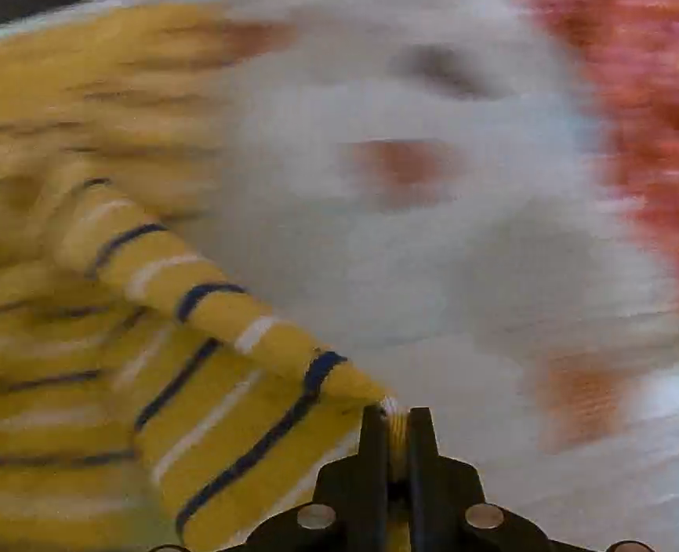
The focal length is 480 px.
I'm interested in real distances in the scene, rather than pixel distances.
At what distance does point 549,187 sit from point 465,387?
153 millimetres

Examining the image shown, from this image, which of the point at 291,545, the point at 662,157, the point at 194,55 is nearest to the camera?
the point at 291,545

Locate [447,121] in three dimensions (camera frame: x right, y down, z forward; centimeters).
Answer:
(7.1, -10.5, 30.9)

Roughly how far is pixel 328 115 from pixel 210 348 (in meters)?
0.191

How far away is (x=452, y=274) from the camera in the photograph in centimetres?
24.7

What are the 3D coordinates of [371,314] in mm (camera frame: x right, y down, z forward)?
(15, 19, 233)

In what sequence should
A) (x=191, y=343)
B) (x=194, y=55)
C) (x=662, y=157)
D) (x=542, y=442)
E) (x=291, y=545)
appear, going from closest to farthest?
(x=291, y=545)
(x=191, y=343)
(x=542, y=442)
(x=662, y=157)
(x=194, y=55)

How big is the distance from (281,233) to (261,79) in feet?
0.427

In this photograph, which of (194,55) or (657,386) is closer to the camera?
(657,386)

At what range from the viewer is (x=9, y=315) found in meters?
0.192

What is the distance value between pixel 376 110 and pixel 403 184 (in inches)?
2.57

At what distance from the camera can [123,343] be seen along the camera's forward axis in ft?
0.629

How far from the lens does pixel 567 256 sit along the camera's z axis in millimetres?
258

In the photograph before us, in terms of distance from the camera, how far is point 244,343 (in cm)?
14.8

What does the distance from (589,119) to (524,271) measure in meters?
0.172

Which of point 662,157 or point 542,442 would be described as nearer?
point 542,442

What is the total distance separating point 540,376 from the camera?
0.216m

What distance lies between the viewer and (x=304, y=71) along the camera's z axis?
12.66 inches

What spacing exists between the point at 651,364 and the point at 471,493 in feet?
0.644

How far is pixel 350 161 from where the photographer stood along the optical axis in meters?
0.284

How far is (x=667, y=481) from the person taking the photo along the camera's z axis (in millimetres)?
184

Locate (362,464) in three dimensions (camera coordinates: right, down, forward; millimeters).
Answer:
(4, 40, 97)
